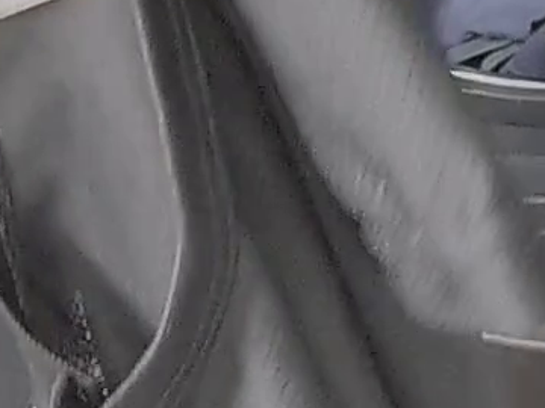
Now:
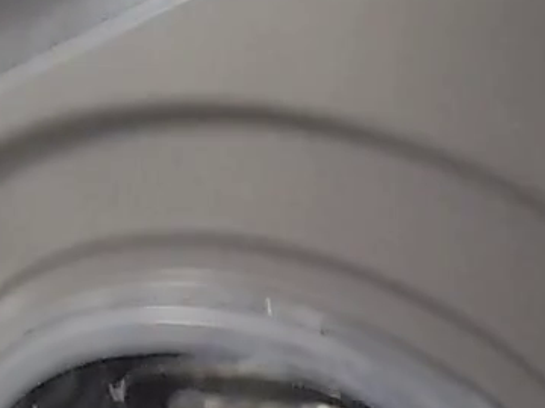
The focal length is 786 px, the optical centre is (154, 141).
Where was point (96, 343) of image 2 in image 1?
out of view
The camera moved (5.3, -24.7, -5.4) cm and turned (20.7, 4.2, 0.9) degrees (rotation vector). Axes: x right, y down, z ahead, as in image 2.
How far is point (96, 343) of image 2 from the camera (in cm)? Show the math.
Match in image 1: out of view, so can't triangulate
Depth by eye ≈ 30.6 cm
